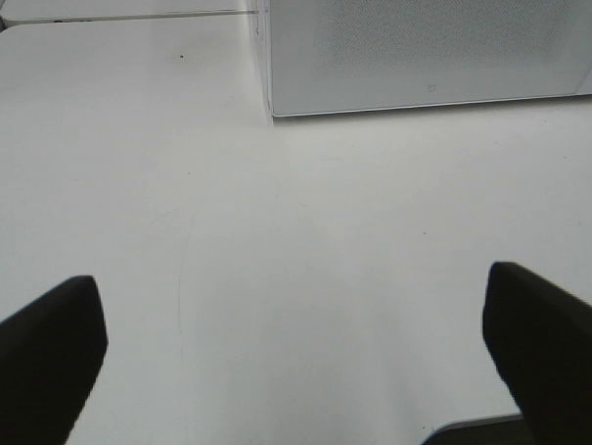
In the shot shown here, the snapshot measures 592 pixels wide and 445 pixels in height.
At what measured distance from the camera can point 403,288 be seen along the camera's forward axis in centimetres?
41.3

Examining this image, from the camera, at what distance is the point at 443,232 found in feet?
1.48

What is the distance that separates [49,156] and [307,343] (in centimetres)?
33.3

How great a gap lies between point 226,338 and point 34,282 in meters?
0.17

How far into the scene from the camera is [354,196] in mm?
475

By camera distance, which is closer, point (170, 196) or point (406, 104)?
point (170, 196)

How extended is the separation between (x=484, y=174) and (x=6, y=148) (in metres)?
0.50

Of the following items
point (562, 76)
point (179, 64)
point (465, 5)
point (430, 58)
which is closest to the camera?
point (465, 5)

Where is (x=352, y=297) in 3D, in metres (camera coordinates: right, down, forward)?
(0.047, 0.062, 0.407)

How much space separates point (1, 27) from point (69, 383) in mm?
734

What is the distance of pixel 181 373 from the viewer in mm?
366

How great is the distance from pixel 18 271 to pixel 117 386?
0.14 m

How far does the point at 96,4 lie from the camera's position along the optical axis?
69.1 cm

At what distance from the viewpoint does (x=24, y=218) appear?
45.2 centimetres

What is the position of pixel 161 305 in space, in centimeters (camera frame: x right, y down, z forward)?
(-10.9, 6.7, 40.0)

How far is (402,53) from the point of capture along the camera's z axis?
0.48 meters

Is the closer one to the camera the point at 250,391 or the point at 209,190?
the point at 250,391

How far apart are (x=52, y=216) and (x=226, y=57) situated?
0.30 metres

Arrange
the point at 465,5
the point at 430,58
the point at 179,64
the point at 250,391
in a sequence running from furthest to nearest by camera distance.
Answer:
the point at 179,64 > the point at 430,58 > the point at 465,5 > the point at 250,391

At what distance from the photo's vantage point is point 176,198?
0.47 meters

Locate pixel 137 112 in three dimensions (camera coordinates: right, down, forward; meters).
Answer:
(-0.181, -0.126, 0.548)

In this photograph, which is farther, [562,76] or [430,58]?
[562,76]

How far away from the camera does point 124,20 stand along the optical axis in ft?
2.19
